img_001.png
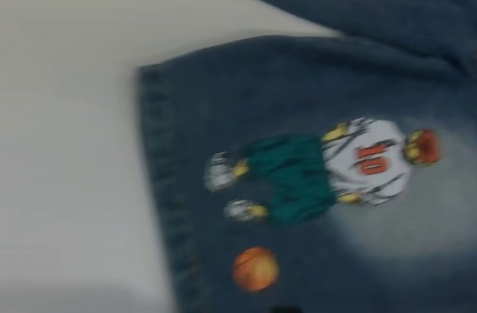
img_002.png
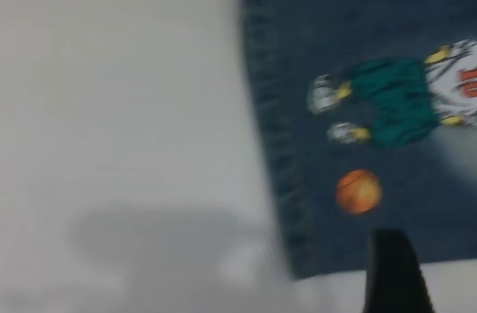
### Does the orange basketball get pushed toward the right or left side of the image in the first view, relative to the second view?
Left.

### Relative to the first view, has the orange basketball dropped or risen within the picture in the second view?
Risen.

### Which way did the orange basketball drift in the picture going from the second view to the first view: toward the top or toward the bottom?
Toward the bottom.

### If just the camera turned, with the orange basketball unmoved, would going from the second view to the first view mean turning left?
No.

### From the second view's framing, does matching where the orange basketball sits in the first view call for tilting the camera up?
Yes.

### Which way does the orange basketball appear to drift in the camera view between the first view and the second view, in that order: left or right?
Right.

